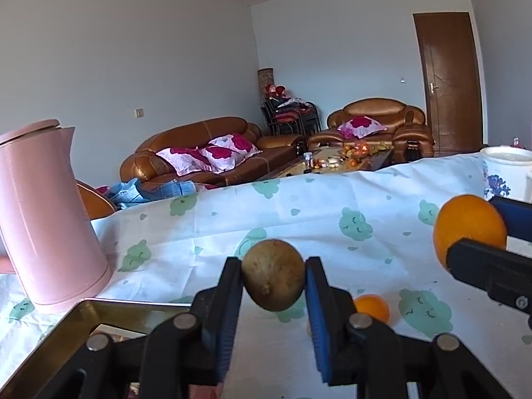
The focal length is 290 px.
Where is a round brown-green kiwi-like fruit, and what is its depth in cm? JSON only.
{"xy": [271, 267], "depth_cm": 10.6}
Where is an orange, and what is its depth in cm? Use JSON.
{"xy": [472, 218], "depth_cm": 10.2}
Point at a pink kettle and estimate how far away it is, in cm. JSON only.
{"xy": [57, 258], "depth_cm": 27.4}
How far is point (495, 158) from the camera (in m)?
0.307
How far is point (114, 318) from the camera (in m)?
0.232
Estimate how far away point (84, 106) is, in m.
2.128
